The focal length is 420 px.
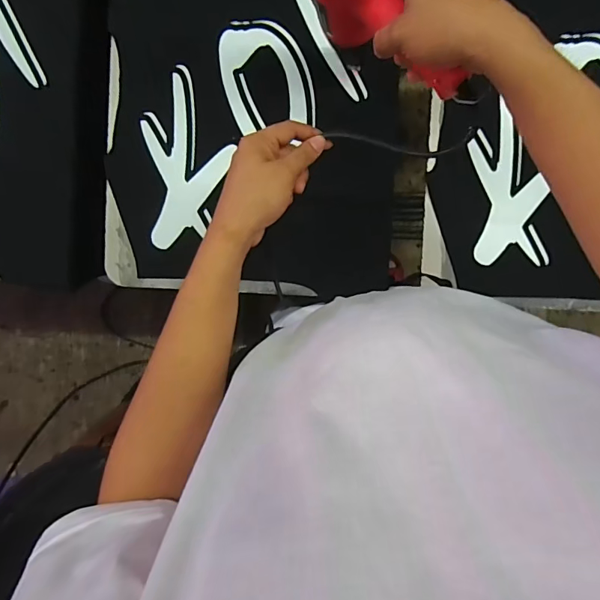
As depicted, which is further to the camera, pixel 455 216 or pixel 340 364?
pixel 455 216

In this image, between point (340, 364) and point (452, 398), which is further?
point (340, 364)

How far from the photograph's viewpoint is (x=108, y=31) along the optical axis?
567mm

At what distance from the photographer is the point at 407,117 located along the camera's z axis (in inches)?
22.58

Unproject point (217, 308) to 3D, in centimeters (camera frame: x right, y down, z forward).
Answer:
(-7.0, 0.6, 36.5)

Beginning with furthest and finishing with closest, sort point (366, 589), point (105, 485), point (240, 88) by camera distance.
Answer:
point (240, 88) > point (105, 485) > point (366, 589)

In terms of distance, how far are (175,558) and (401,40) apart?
368 mm

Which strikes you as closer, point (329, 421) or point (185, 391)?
point (329, 421)

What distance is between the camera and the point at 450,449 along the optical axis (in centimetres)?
22.0

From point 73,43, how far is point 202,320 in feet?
1.632

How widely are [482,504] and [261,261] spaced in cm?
53.3

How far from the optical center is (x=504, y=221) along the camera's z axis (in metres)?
0.580

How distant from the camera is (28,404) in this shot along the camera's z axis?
1450 millimetres

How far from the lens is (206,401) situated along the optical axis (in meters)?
0.367

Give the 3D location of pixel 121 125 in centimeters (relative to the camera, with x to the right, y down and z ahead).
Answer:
(-25.0, -24.6, 58.1)

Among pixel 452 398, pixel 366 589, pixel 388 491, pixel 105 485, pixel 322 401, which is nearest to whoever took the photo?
pixel 366 589

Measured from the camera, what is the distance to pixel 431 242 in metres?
0.587

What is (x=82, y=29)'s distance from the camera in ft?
1.873

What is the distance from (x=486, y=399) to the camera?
23.1cm

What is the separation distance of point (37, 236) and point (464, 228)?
61.7 cm

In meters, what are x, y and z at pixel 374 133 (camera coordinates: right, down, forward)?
(0.107, -0.241, 0.589)

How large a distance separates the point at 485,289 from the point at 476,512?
0.455 m
